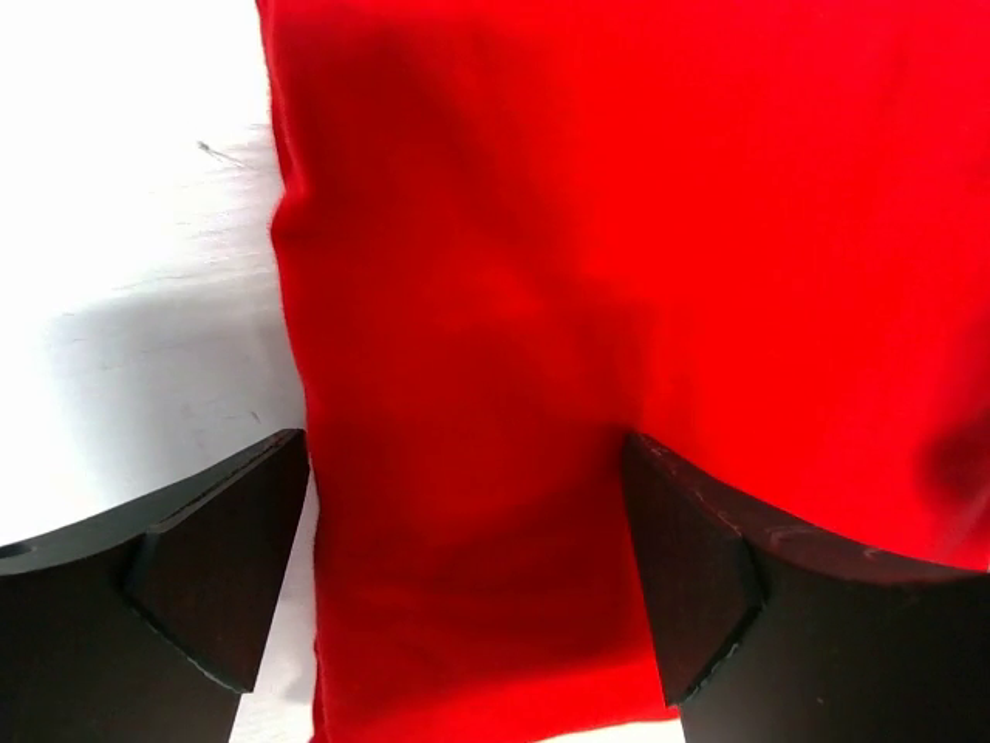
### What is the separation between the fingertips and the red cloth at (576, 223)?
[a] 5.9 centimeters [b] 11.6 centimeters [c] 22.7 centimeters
a

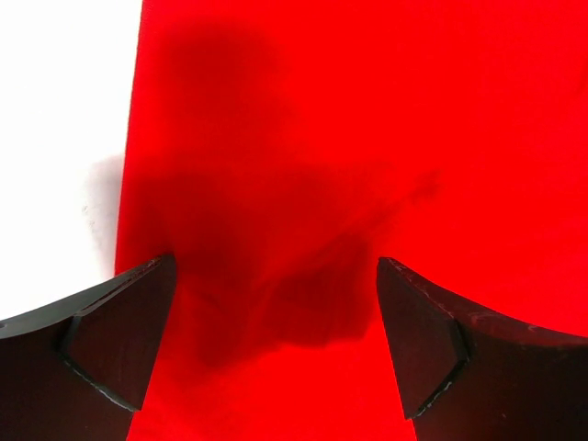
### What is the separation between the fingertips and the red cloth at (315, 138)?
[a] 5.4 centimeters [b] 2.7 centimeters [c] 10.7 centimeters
a

